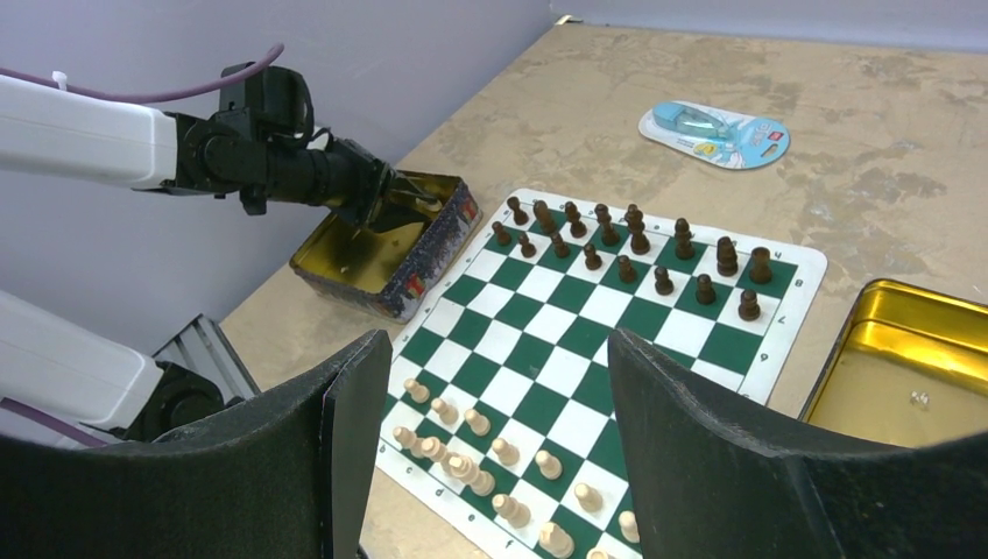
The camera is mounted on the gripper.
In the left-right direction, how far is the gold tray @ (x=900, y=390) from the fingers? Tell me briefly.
Should be 26 cm right.
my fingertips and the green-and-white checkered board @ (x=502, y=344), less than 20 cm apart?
no
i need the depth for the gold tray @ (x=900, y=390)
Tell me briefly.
Roughly 33 cm from the viewpoint.
